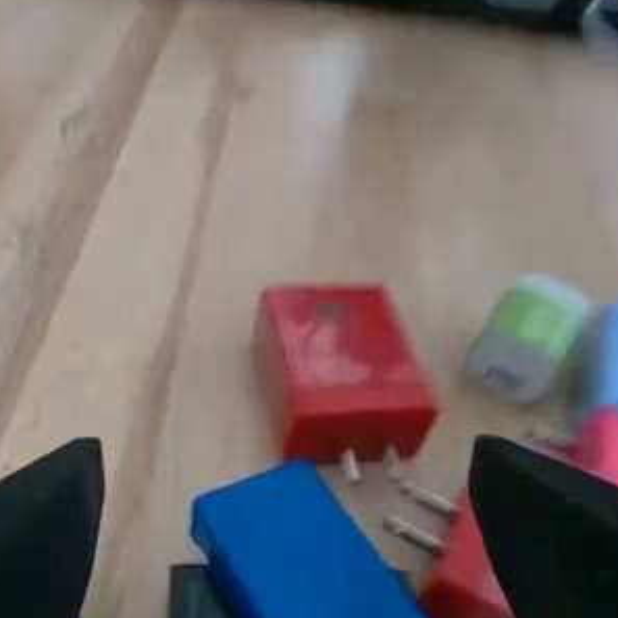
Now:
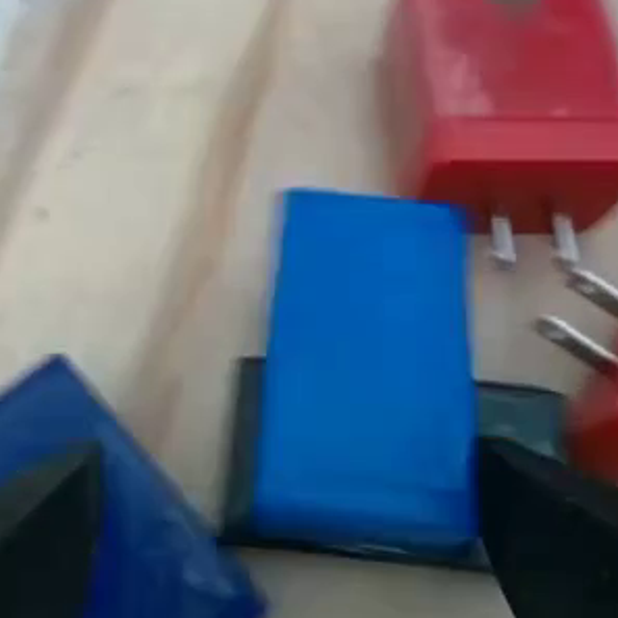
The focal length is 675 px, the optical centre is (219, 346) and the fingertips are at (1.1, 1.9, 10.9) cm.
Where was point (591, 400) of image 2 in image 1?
[428, 573]
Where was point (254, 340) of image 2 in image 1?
[183, 551]
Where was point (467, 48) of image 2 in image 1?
[311, 343]
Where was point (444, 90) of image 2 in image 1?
[298, 370]
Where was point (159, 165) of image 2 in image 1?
[98, 426]
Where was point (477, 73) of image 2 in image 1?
[320, 358]
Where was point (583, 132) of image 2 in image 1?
[395, 392]
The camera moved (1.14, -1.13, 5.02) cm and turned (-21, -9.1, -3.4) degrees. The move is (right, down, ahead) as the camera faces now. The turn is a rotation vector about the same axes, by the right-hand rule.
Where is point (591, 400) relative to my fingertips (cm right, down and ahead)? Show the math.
Same point in image 1: (428, 573)
Lens distortion: small
With the camera's turn undone = (428, 573) rotated by (21, 9.1, 3.4) degrees = (531, 338)
Shift in y = 338 - 400 = -62 px
Pixels from centre = 338 - 346 = -8 px
Depth = (focal length × move down - pixels from centre × move ahead) / shift = (675 × (-1.13) - (-8) × 5.02) / (-62) = (-762.75 - (-40.16)) / (-62) = -722.59 / (-62) = 11.7 cm
Right of the camera = (x - centre x) × depth / focal length = (591 - 219) × 11.7 / 675 = 6.4 cm
Down from the camera = (y - centre y) × depth / focal length = (400 - 346) × 11.7 / 675 = 0.9 cm
Offset = (right, down, depth) - fingertips = (6.4, 0.9, 11.7) - (1.1, 1.9, 10.9) = (5.3, -1.0, 0.8) cm
Is that point where the fingertips would close? no
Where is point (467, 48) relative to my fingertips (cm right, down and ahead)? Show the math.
Same point in image 1: (311, 343)
Lens distortion: small
With the camera's turn undone = (311, 343) rotated by (21, 9.1, 3.4) degrees = (444, 88)
Shift in y = 88 - 48 = 40 px
Pixels from centre = 88 - 346 = -258 px
Depth = (focal length × move down - pixels from centre × move ahead) / shift = (675 × (-1.13) - (-258) × 5.02) / 40 = (-762.75 - (-1295.16)) / 40 = 532.41 / 40 = 13.3 cm
Right of the camera = (x - centre x) × depth / focal length = (467 - 219) × 13.3 / 675 = 4.9 cm
Down from the camera = (y - centre y) × depth / focal length = (48 - 346) × 13.3 / 675 = -5.9 cm
Offset = (right, down, depth) - fingertips = (4.9, -5.9, 13.3) - (1.1, 1.9, 10.9) = (3.8, -7.8, 2.4) cm
Is that point where the fingertips would close? no
